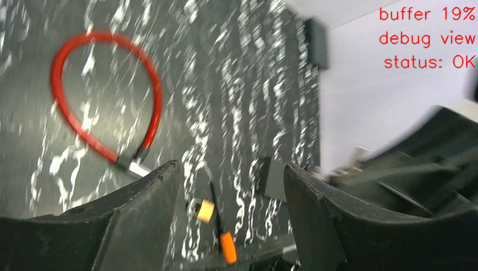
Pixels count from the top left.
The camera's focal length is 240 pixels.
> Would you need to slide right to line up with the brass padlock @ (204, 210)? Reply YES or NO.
NO
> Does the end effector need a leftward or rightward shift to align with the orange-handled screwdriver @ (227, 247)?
left
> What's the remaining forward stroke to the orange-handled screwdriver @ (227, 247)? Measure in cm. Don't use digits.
seven centimetres
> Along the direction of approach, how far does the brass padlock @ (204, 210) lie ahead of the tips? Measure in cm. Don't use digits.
twelve centimetres
